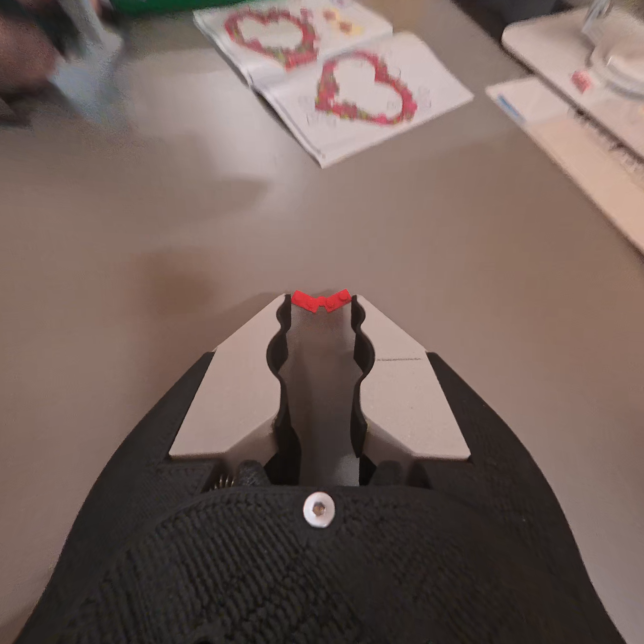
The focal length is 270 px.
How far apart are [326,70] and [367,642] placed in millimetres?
348

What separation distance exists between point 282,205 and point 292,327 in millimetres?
98

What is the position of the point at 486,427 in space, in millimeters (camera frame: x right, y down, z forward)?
(42, 27, 69)

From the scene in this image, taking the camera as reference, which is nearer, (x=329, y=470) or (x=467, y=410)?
(x=467, y=410)

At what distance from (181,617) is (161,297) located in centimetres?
16.7

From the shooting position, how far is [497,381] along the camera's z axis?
156mm

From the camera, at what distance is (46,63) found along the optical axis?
21.0 cm

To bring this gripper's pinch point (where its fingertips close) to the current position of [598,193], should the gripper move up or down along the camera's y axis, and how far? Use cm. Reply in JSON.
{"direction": "up", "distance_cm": 8.6}

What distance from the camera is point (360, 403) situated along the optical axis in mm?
76

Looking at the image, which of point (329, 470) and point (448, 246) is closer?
point (329, 470)

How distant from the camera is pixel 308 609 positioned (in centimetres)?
3.9

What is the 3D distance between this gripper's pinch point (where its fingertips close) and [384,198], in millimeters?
107

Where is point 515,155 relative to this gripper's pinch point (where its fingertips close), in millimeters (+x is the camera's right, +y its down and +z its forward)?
(161, -125, 71)

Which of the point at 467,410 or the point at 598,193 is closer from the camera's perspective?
the point at 467,410

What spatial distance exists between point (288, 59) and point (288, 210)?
181 mm

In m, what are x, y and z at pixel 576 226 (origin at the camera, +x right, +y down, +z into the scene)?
(0.186, -0.070, 0.198)

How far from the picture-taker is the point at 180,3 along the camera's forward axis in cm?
29.3

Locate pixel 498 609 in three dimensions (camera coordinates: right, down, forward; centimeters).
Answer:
(2.6, 4.2, 3.9)

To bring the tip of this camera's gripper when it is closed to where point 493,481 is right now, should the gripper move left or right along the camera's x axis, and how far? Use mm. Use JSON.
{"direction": "right", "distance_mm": 37}

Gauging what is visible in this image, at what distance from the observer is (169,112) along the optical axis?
0.24 m

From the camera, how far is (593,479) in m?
0.14

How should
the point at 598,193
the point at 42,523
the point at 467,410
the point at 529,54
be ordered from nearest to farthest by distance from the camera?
the point at 467,410
the point at 42,523
the point at 598,193
the point at 529,54

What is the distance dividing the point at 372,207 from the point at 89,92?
0.916ft

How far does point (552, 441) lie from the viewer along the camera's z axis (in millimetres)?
144

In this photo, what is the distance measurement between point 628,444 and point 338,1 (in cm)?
48.1

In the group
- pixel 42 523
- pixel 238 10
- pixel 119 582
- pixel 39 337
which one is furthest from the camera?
pixel 238 10

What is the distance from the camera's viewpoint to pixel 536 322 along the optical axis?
0.17 m
